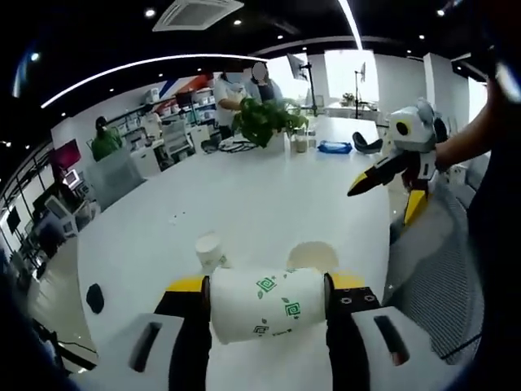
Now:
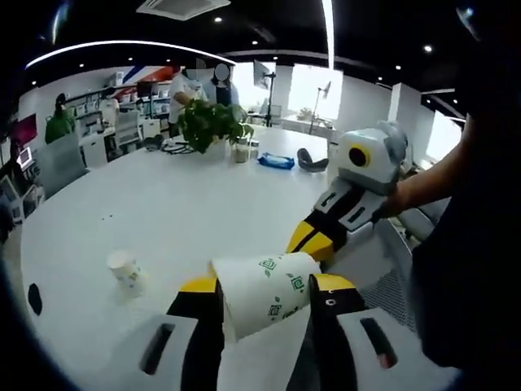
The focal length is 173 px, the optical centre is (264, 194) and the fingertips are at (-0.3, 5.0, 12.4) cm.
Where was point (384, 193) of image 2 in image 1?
[427, 150]
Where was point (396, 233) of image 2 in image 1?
[452, 196]
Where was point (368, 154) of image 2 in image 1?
[409, 126]
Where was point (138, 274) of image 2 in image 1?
[226, 258]
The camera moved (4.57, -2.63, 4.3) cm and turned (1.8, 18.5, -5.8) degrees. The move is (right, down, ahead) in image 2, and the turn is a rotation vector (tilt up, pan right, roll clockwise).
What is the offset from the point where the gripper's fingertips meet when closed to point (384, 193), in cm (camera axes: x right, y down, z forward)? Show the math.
Match in image 1: (427, 150)
Lens distortion: too large to triangulate
Depth by eye ≈ 16.5 cm
Right of the camera ≈ 13.9 cm
Down from the camera ≈ -0.2 cm
From the fingertips = (right, down, depth) - fingertips = (13.9, -0.2, 16.5) - (-0.3, 5.0, 12.4) = (14.2, -5.2, 4.1) cm
Between the fingers? no
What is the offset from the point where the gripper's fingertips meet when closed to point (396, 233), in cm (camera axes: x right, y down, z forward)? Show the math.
Match in image 1: (452, 196)
Lens distortion: too large to triangulate
Depth by eye ≈ 23.6 cm
Right of the camera ≈ 23.4 cm
Down from the camera ≈ 6.9 cm
From the fingertips = (right, down, depth) - fingertips = (23.4, 6.9, 23.6) - (-0.3, 5.0, 12.4) = (23.7, 1.9, 11.2) cm
Between the fingers? no
